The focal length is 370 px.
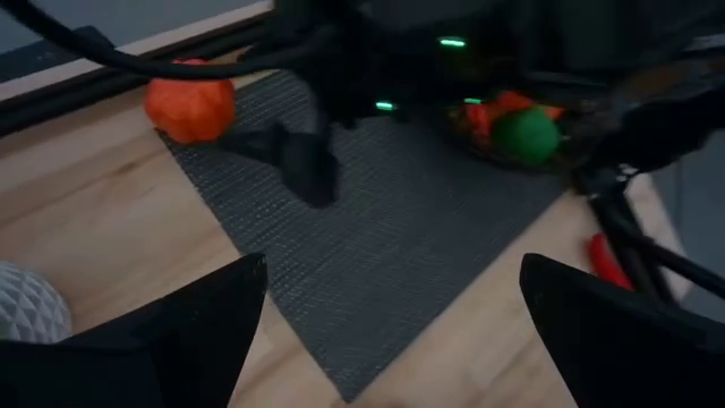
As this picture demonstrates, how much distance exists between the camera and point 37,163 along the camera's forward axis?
0.31 m

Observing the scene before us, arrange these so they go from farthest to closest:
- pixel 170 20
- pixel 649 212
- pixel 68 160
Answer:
pixel 649 212, pixel 170 20, pixel 68 160

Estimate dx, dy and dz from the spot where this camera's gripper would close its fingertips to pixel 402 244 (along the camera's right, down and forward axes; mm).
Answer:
(37, 26, 346)

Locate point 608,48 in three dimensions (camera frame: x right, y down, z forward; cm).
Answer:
(13.1, -8.5, 19.4)

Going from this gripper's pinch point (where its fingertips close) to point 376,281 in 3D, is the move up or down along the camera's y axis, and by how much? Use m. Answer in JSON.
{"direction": "down", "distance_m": 0.069}

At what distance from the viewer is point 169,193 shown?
0.35 meters

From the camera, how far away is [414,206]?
0.47 metres

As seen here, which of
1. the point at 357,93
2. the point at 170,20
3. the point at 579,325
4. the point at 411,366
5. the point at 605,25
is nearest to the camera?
the point at 579,325

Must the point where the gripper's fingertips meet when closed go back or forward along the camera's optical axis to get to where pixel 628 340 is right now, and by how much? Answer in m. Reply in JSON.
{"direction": "back", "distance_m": 0.040}

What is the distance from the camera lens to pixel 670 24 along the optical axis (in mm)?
193

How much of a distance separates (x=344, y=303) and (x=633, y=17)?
0.35 meters

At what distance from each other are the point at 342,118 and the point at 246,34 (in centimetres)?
20.1

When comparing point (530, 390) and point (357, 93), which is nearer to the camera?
point (357, 93)

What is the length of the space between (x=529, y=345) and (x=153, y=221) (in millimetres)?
509

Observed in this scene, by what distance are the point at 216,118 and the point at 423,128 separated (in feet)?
0.86

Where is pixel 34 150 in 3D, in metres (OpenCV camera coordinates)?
(-0.285, -0.049, 0.313)

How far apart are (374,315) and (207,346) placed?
1.227 ft

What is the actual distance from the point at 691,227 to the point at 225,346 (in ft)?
9.83

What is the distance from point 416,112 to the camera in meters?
0.48

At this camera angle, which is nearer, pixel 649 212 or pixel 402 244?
pixel 402 244

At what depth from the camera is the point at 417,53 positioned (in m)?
0.19

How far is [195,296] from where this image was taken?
7.4 centimetres

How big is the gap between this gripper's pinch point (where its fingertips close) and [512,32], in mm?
149

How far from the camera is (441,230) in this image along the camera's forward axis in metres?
0.48

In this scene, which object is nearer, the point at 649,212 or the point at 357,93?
the point at 357,93

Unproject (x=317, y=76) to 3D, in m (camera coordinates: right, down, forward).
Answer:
(-0.029, -0.081, 0.226)

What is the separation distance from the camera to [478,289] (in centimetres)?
49.8
